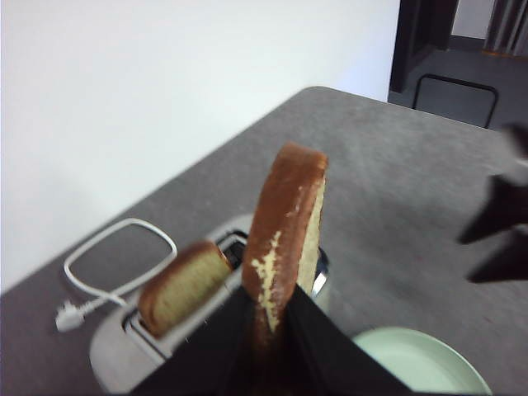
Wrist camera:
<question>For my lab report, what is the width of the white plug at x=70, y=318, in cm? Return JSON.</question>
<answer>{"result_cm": 3.9}</answer>
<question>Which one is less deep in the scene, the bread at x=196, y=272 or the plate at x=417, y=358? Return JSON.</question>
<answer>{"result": "bread"}</answer>
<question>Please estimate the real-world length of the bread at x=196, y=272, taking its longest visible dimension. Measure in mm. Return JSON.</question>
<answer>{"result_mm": 102}</answer>
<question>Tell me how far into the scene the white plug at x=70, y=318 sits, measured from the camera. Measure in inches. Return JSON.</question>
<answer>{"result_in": 22.7}</answer>
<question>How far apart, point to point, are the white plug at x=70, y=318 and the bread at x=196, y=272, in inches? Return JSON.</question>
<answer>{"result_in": 12.5}</answer>
